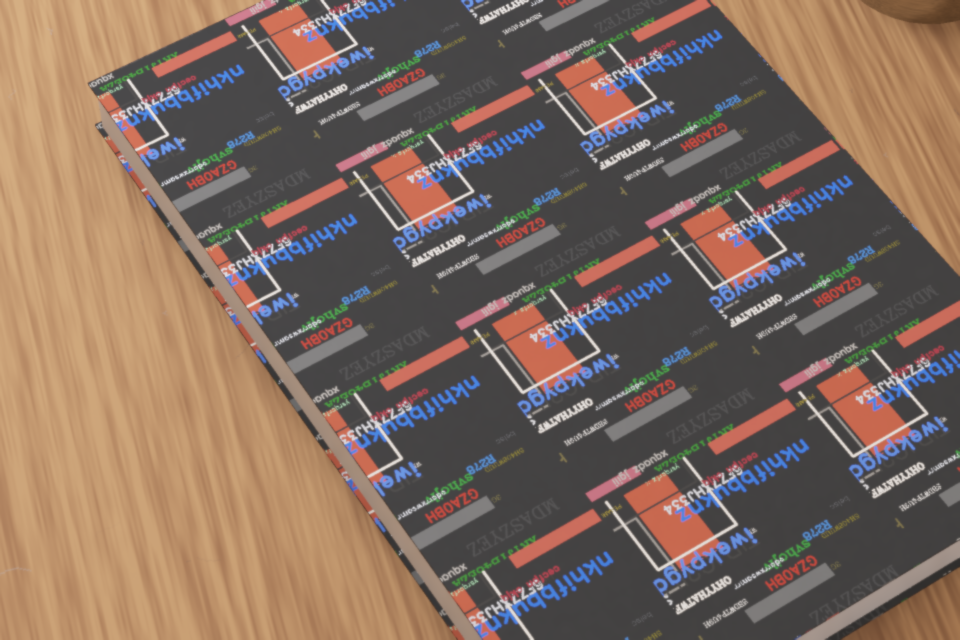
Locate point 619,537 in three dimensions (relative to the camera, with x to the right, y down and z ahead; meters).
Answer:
(0.035, 0.055, 0.641)

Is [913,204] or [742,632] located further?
[913,204]

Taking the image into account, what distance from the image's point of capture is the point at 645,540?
0.641 m

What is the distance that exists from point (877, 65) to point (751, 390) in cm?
13.7

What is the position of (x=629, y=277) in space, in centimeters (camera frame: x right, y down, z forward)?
(4.1, -1.2, 68.5)

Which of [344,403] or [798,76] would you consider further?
[798,76]

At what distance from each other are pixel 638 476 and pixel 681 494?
1.2 centimetres

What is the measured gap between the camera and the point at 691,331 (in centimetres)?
67.6

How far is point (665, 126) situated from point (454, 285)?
81 millimetres

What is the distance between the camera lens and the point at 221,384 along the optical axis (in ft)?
2.255

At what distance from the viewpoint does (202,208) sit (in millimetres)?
694

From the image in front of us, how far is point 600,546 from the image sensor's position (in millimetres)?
639

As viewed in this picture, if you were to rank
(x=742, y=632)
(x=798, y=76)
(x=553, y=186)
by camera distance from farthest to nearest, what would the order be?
(x=798, y=76) → (x=553, y=186) → (x=742, y=632)

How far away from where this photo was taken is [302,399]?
0.677 metres

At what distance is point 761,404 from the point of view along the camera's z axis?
664mm

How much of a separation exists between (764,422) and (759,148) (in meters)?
0.090

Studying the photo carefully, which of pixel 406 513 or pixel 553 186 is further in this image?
pixel 553 186

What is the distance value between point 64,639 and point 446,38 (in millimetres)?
208

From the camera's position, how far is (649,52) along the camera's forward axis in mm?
728

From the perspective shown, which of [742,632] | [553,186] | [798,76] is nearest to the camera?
[742,632]

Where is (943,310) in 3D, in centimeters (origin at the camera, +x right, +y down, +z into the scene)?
(12.5, -0.3, 68.1)

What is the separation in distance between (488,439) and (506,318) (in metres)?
0.038

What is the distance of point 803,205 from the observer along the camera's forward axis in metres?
0.699
